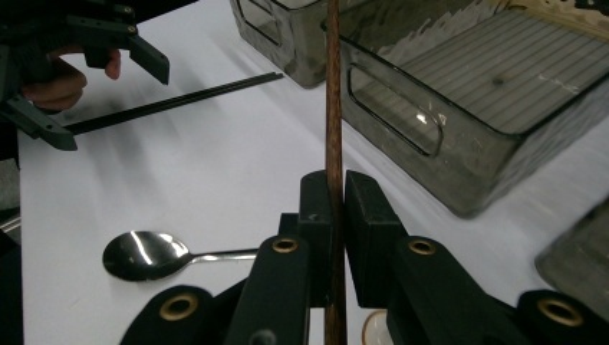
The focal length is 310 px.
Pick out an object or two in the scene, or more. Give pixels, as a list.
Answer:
- brown wooden chopstick [332,108]

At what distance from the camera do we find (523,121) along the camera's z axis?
0.775 ft

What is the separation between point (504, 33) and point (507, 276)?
10.03 inches

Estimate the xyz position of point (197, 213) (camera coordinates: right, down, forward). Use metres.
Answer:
(-0.079, 0.030, 0.230)

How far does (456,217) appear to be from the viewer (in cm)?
19.8

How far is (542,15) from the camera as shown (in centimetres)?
31.6

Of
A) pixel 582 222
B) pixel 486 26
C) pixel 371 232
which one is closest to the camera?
pixel 371 232

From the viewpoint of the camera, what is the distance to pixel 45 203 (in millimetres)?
260

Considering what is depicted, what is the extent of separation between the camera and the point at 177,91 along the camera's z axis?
0.331 meters

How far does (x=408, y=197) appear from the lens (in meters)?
0.212

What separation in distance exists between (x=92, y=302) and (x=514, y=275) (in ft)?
0.838

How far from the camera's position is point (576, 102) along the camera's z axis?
0.145 metres

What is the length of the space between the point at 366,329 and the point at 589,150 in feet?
0.648

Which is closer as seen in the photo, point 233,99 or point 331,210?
point 331,210

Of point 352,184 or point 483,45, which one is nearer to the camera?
point 352,184

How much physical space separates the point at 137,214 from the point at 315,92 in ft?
0.605

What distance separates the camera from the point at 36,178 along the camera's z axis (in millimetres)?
279

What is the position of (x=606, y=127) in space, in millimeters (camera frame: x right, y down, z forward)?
(218, -32, 224)
